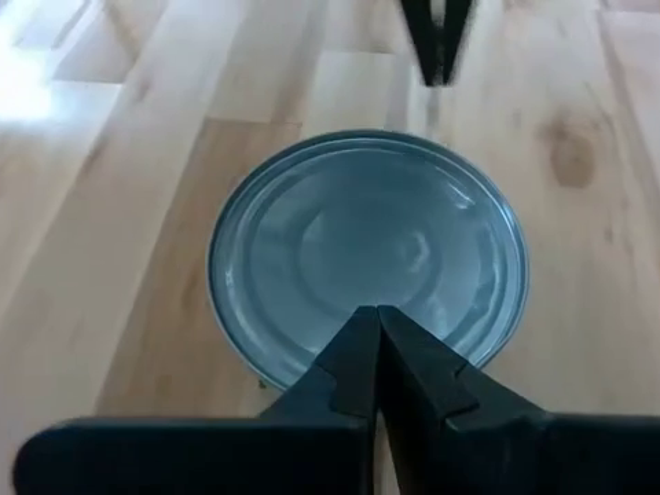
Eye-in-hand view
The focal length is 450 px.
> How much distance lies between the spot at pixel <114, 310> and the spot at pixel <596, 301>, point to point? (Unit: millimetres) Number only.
159
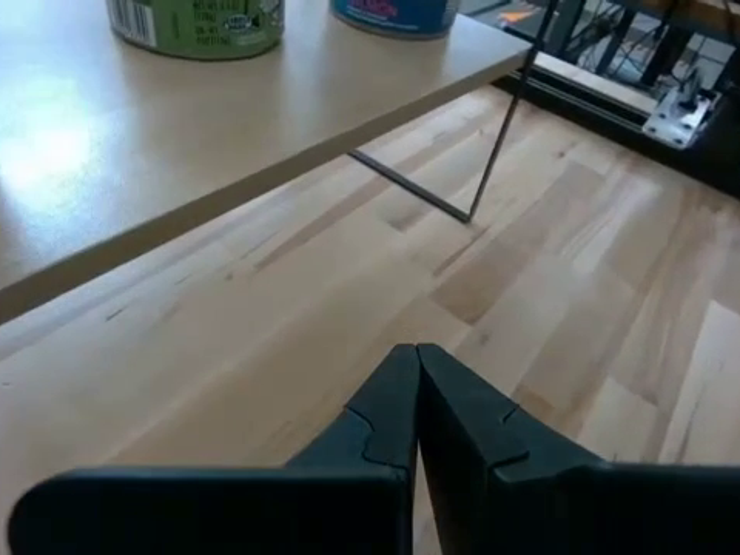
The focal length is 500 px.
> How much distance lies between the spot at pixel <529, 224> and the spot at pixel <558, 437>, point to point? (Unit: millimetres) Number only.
392
